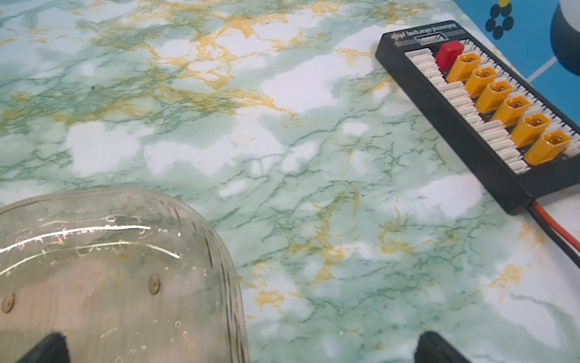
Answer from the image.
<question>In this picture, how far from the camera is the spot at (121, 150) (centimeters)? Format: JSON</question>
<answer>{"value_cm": 20.5}</answer>
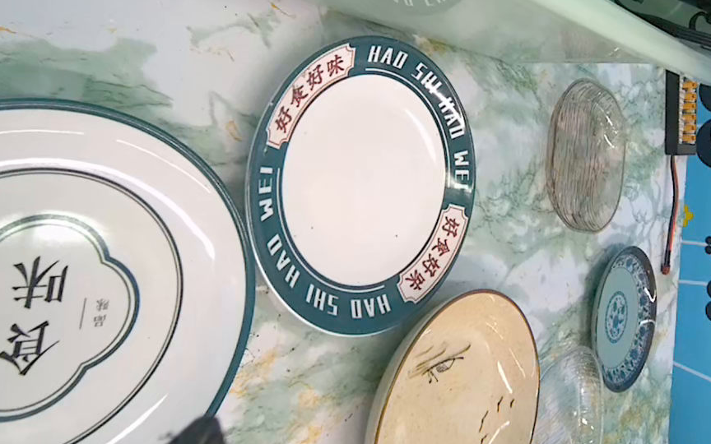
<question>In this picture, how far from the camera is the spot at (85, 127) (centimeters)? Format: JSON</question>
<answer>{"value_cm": 27.5}</answer>
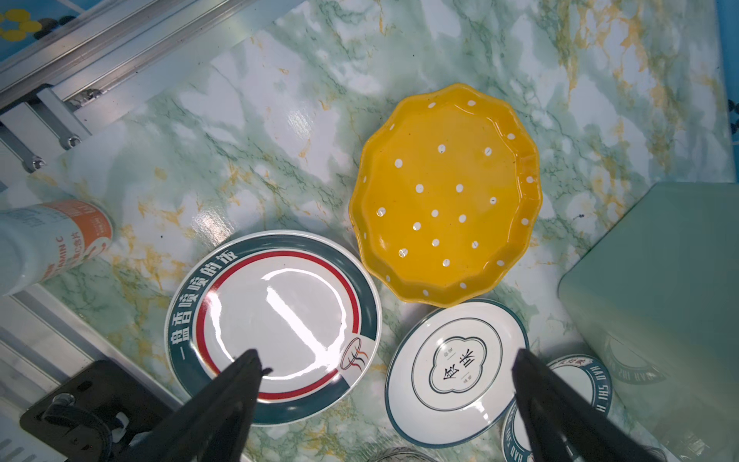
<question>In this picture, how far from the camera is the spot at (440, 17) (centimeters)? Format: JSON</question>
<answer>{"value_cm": 23.4}</answer>
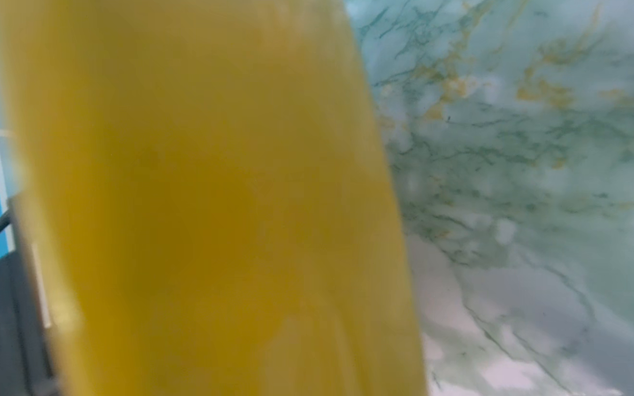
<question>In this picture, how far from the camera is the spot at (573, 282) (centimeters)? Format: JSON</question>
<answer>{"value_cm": 8.8}</answer>
